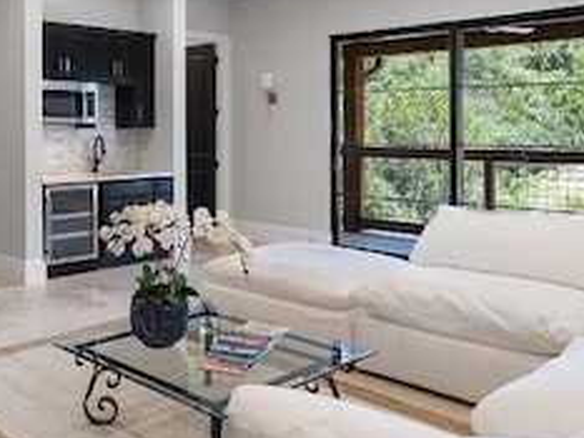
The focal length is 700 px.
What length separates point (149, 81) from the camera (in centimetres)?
656

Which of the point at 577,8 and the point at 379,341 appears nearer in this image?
the point at 379,341

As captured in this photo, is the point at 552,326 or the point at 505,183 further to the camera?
the point at 505,183

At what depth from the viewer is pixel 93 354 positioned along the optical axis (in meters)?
2.85

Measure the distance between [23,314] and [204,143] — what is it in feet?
12.5

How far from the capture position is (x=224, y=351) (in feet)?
9.37

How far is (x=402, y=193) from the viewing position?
7271 millimetres

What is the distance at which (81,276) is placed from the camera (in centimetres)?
579

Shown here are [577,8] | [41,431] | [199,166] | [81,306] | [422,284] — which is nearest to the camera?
[41,431]

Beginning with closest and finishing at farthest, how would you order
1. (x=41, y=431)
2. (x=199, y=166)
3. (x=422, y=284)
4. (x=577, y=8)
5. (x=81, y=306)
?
(x=41, y=431) → (x=422, y=284) → (x=81, y=306) → (x=577, y=8) → (x=199, y=166)

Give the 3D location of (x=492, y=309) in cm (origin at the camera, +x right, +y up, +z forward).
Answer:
(83, -37, 337)

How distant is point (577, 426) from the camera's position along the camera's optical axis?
2192mm

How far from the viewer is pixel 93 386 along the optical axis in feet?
10.3

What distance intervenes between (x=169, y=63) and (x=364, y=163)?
228 cm

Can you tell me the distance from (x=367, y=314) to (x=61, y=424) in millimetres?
1591

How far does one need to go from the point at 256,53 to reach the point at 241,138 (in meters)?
0.97

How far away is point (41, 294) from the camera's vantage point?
16.8 feet

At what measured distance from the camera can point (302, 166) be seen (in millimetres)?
7470

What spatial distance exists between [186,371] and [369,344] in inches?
49.7

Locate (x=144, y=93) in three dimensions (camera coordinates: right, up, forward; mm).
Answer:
(-1441, 1213, 6520)

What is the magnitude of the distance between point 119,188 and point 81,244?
587mm

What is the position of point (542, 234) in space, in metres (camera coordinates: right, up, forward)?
(1.20, -0.05, 3.85)

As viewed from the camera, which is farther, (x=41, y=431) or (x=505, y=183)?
(x=505, y=183)
